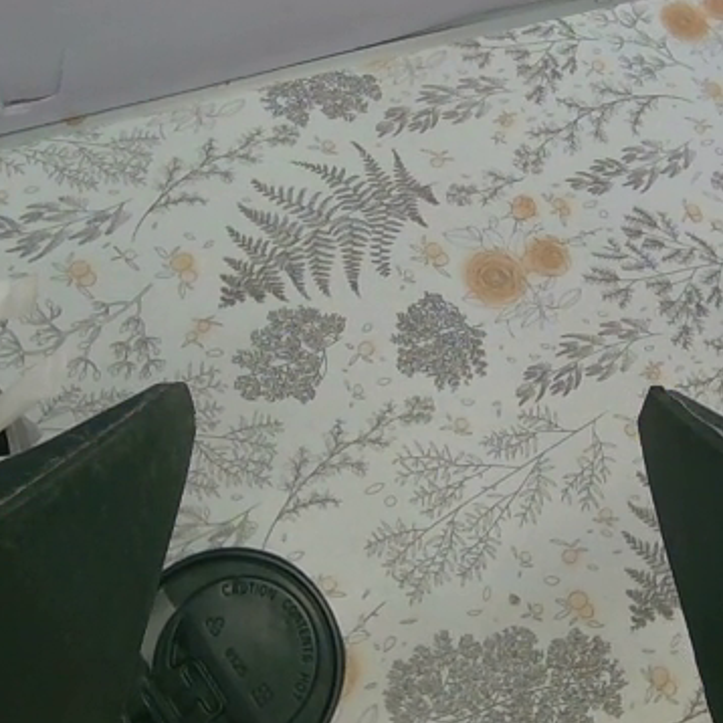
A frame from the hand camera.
For the lid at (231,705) to be kept by the crop, which half of the frame should be trimmed off, right or left? Answer in JSON.
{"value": "right"}

Would tapping the lid from the left move it closer to the middle of the image? Answer in JSON.
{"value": "yes"}

